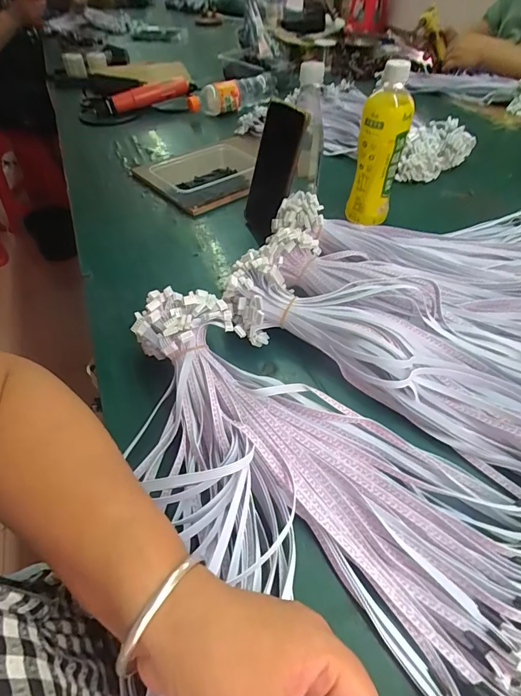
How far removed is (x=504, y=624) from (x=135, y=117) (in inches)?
44.97

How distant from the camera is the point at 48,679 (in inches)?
7.14

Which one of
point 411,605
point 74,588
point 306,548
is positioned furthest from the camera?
point 306,548

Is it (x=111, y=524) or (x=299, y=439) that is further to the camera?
(x=299, y=439)

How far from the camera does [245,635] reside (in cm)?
17.2

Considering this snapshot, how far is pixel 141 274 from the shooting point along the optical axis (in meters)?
0.54

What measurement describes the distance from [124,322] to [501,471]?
1.336 ft

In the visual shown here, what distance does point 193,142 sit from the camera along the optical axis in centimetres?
95.4

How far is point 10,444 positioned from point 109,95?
1077 mm

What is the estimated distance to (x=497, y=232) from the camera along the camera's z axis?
1.863 ft

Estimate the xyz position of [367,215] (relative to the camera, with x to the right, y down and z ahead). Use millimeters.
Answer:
(161, -199, 600)

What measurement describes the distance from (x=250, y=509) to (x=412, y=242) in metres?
0.40

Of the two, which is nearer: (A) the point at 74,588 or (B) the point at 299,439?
(A) the point at 74,588

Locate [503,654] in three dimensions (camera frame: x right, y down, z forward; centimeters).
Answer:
(14.8, 18.6, 24.2)

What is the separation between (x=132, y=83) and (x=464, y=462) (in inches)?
44.83

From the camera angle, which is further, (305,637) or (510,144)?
(510,144)

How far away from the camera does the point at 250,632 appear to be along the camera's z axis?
0.572 ft

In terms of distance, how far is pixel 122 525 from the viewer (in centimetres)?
20.5

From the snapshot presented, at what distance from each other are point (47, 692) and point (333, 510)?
0.20 meters

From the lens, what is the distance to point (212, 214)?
2.158 feet

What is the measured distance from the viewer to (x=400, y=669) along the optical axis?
25.5 cm

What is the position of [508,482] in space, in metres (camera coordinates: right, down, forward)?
(0.207, 0.112, 0.332)

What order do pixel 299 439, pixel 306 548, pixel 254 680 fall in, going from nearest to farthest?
1. pixel 254 680
2. pixel 306 548
3. pixel 299 439
